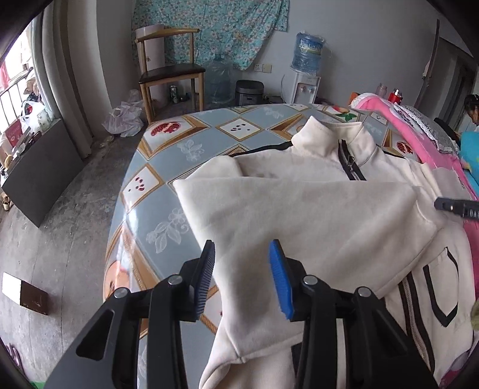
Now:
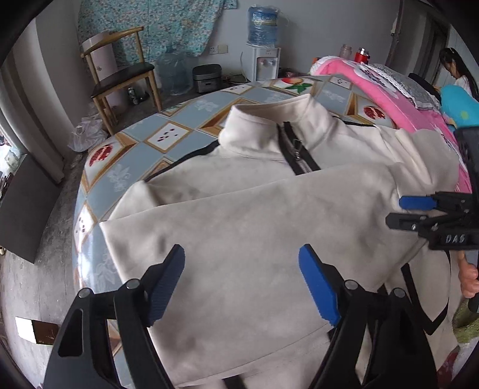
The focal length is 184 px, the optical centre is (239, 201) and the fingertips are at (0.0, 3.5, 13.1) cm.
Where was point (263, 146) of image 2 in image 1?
[327, 154]
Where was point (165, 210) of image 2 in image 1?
[252, 180]
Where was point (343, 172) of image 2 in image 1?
[384, 184]
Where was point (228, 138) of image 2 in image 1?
[302, 141]
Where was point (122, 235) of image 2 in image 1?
[205, 192]
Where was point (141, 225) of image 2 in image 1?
[227, 187]
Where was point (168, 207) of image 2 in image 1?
[254, 179]
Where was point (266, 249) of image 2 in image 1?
[331, 228]
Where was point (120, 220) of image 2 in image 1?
[205, 180]
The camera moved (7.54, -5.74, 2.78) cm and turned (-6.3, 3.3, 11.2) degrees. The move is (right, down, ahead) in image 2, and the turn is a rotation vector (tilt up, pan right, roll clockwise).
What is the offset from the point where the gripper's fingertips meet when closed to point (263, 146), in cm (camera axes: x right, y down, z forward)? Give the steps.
In image 1: (327, 154)
Lens distortion: too large to triangulate
Depth by eye ~ 23.8 cm
Right of the camera ~ 3.2 cm
Down from the camera ~ -7.4 cm
Offset = (right, down, depth) - fingertips = (3.2, -7.4, 23.8) - (0.0, 3.5, 13.1) = (3.2, -10.9, 10.7) cm
If I closed now, would that point be between the fingertips? no
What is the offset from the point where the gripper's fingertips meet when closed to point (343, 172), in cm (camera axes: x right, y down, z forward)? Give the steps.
In image 1: (384, 184)
Lens distortion: too large to triangulate
Depth by eye ~ 20.7 cm
Right of the camera ~ 13.3 cm
Down from the camera ~ -3.7 cm
Offset = (right, down, depth) - fingertips = (13.3, -3.7, 20.7) - (0.0, 3.5, 13.1) = (13.3, -7.2, 7.6) cm
If I closed now, would that point be between the fingertips? no
